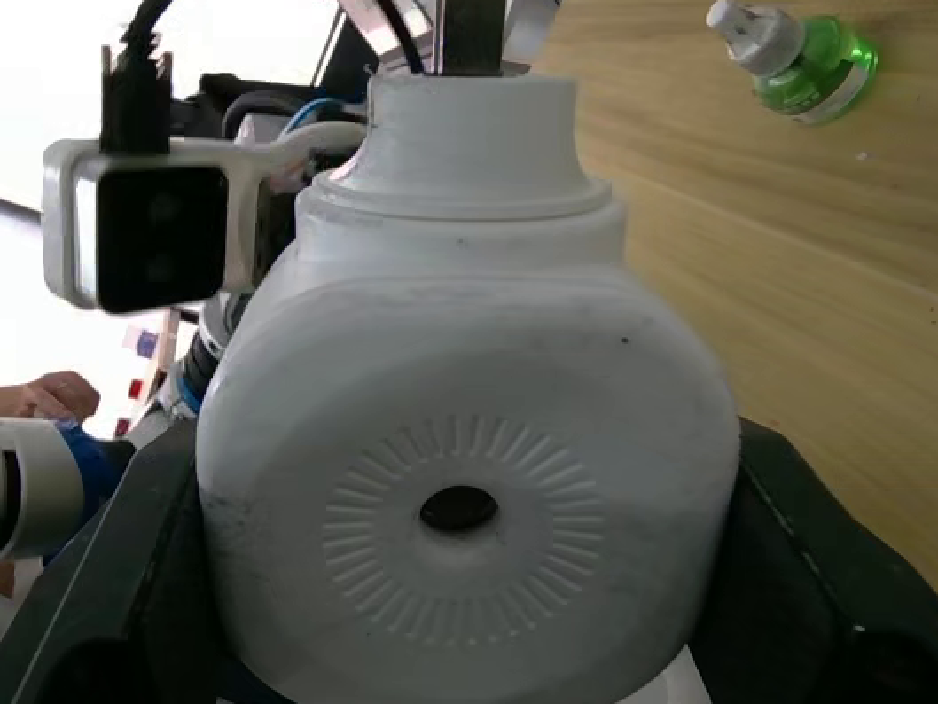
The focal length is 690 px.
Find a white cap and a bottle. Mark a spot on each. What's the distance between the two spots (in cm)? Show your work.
White cap: at (763, 34), depth ≈ 30.2 cm
Bottle: at (811, 66), depth ≈ 30.7 cm
Gap across the image ≈ 2.7 cm
Depth gap = 30.7 − 30.2 = 0.5 cm
Distance = √(gap across the image² + depth gap²) = √(2.7² + 0.5²) = 2.7 cm
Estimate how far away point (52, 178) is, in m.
0.182
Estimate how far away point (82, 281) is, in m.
0.187
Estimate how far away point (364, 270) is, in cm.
7.0
